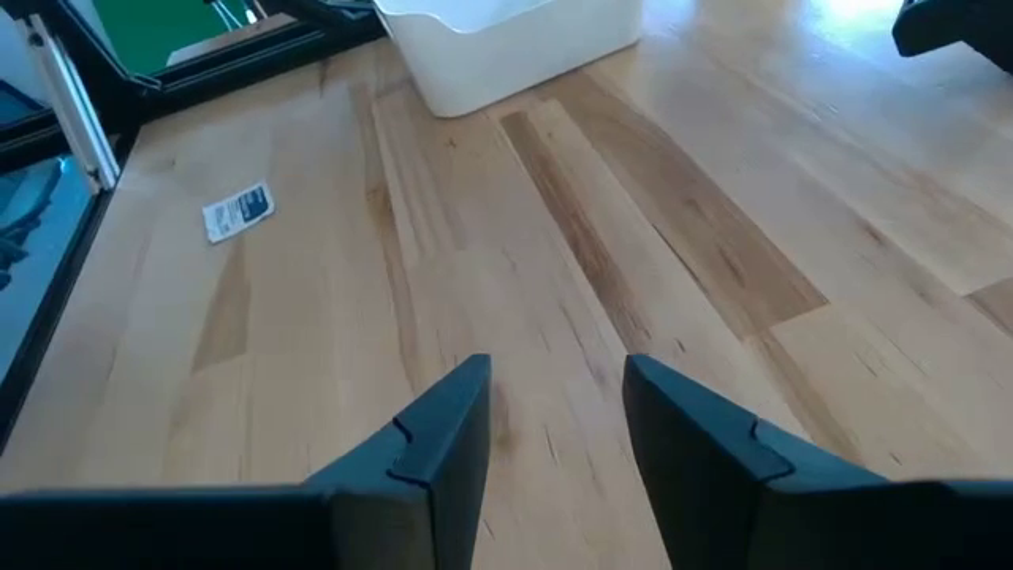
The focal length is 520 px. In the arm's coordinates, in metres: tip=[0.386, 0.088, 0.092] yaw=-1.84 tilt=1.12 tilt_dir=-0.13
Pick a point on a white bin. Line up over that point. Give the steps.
White bin: pixel (523, 38)
Going straight down, the gripper lands at: (625, 527)
Error right in the picture ≈ -0.022 m
Error up in the picture ≈ 0.308 m
Picture right, in the arm's axes = (cos(yaw), sin(yaw)) = (cos(-1.84), sin(-1.84)) = (-0.266, -0.964)
Picture up, in the arm's axes = (-sin(yaw), cos(yaw)) = (0.964, -0.266)
Move = error right * picture right + error up * picture up = -0.022 * (-0.266, -0.964) + 0.308 * (0.964, -0.266) = (0.303, -0.061) m
Goal = tip + move = (0.386, 0.088) + (0.303, -0.061) = (0.689, 0.027) m
Distance to move = sqrt(0.303^2 + (-0.061)^2) = 0.309 m
Lined up before moving (within 0.02 m)? 0.309 >= 0.02, so no
